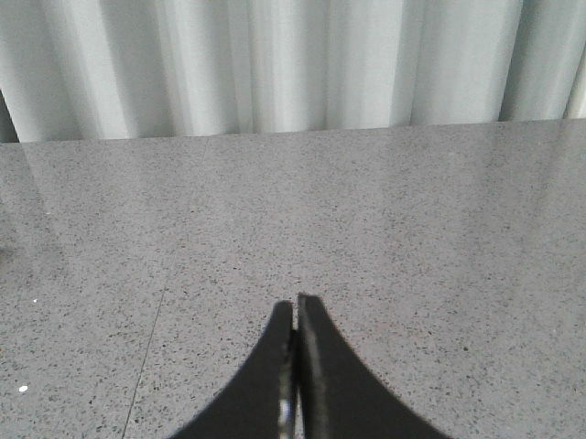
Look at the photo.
Can you tell how far pixel 281,420 is from the camera?
Around 2.6in.

what is distance of pixel 50,27 to the camera
Close to 24.2in.

Need to know the nearer one: pixel 305,267 or pixel 79,133.
Closer: pixel 305,267

Kindly provide the distance between pixel 50,27 and pixel 79,133.
Straight line: 6.1in.

distance pixel 526,178 and pixel 281,420
Approximately 22.4in.

Tell me the distance between the camera and pixel 201,345.
Pixel 201,345 sits about 13.6in away.

dist pixel 201,345 to pixel 327,257?
I'd say 5.8in.

